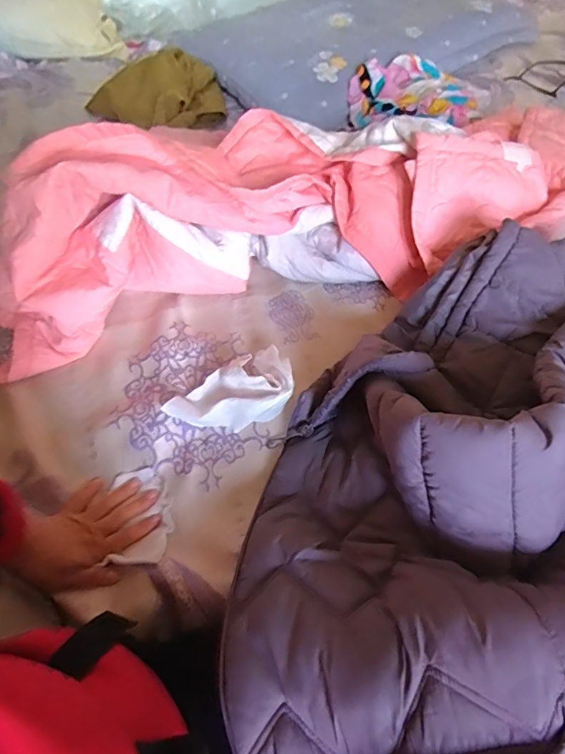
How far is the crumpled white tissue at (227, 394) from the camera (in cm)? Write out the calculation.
Edges: (169, 416), (278, 350)
Real size ≈ 15.6 cm
Size in pixels = √((278 - 169)² + (416 - 350)²) = 127 px
Focal length ≈ 450 px
Depth = focal length × real size / size in pixels = 450 × 15.6 / 127 = 55.3 cm
